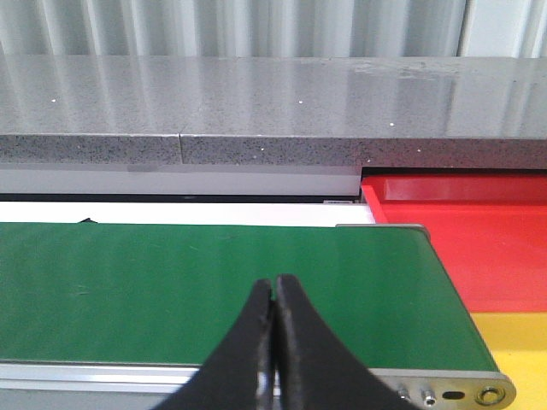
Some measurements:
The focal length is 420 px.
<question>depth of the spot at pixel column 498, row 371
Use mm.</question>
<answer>Looking through the camera, the spot at pixel column 498, row 371 is about 231 mm away.</answer>
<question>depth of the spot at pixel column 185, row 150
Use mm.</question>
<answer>Looking through the camera, the spot at pixel column 185, row 150 is about 511 mm away.</answer>
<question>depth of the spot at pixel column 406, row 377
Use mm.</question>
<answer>Looking through the camera, the spot at pixel column 406, row 377 is about 227 mm away.</answer>
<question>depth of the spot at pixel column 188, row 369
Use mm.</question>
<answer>Looking through the camera, the spot at pixel column 188, row 369 is about 233 mm away.</answer>
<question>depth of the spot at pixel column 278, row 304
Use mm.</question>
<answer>Looking through the camera, the spot at pixel column 278, row 304 is about 96 mm away.</answer>
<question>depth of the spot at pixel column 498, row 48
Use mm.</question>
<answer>Looking through the camera, the spot at pixel column 498, row 48 is about 939 mm away.</answer>
